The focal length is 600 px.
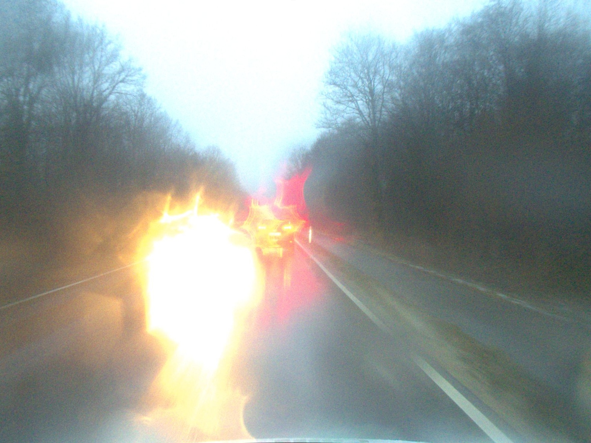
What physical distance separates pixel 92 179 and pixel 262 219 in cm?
1222

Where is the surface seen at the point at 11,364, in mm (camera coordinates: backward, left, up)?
(-6463, 3088, -1476)

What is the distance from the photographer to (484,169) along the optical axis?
26291mm

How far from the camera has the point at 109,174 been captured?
3875cm

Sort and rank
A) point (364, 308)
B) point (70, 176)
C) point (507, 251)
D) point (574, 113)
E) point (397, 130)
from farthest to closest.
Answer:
point (397, 130)
point (70, 176)
point (507, 251)
point (574, 113)
point (364, 308)

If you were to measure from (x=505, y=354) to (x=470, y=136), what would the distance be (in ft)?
73.3

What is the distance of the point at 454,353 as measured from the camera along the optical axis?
24.2 feet

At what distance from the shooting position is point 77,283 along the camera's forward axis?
49.0 ft

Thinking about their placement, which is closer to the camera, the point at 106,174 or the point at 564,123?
the point at 564,123

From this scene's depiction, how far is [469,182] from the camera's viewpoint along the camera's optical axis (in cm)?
2913

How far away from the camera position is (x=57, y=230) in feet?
98.3

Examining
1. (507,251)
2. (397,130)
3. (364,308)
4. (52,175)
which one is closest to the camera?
(364,308)

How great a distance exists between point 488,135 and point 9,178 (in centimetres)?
2064

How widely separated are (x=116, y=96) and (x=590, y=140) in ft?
106

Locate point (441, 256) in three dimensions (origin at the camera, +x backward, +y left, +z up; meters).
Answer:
(-31.05, -7.56, -1.71)

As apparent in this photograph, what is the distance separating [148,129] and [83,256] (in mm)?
15924

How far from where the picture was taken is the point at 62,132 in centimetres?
2556

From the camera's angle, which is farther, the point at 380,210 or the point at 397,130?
the point at 380,210

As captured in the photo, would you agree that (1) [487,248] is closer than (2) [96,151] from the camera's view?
Yes

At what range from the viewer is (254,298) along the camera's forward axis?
25290mm

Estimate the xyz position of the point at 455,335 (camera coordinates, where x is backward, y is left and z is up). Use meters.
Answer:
(-8.54, -2.29, -1.55)

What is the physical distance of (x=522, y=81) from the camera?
79.1 ft

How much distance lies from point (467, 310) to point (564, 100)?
12019 millimetres
